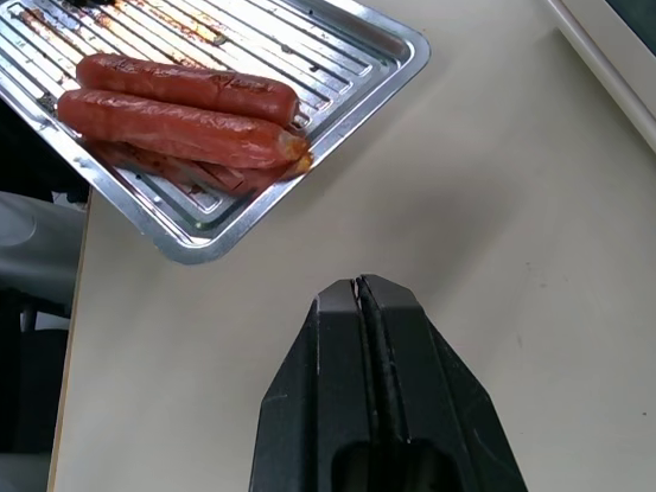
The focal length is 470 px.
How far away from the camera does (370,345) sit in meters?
0.073

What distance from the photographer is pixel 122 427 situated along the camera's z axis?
0.179 m

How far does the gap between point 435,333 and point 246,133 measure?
12.3 cm

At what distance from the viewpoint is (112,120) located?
19.0 centimetres

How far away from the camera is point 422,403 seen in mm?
60

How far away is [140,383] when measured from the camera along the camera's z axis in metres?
0.187

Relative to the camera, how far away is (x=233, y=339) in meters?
0.189

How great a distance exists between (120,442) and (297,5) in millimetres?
223

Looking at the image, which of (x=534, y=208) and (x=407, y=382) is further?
(x=534, y=208)

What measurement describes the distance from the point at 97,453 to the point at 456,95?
22.5cm

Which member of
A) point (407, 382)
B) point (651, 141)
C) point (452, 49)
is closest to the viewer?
point (407, 382)

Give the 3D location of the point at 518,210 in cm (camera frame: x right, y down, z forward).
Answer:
(8.1, -1.5, 19.6)

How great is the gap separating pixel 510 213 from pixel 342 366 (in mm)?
153

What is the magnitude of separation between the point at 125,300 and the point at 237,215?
0.237ft

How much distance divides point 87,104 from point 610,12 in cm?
22.0

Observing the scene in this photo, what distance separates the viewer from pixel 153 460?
0.170 metres

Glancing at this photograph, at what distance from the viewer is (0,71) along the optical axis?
0.778ft

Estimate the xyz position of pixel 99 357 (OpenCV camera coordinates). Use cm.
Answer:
(-9.6, 4.7, 19.7)

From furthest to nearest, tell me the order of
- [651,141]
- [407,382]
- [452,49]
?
[452,49] → [651,141] → [407,382]

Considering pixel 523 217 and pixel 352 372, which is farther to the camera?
pixel 523 217

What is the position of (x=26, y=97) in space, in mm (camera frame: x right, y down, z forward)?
(-143, -70, 224)

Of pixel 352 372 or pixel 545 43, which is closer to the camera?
pixel 352 372

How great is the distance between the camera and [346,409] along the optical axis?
6.0 cm
